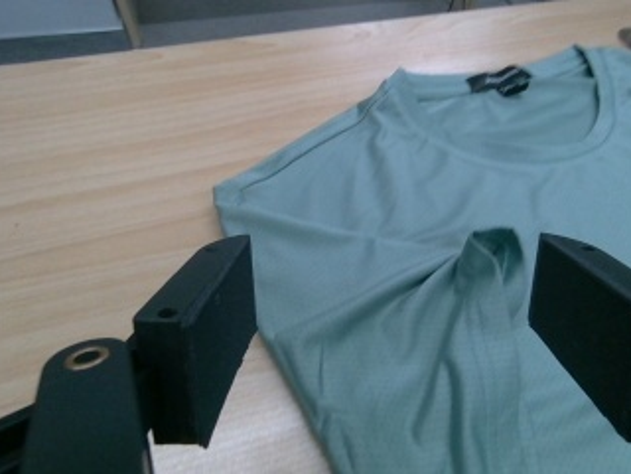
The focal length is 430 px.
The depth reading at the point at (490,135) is 28 cm.
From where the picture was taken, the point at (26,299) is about 21 cm away.
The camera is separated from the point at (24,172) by 25 cm.
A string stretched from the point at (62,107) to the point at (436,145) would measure 24 cm.
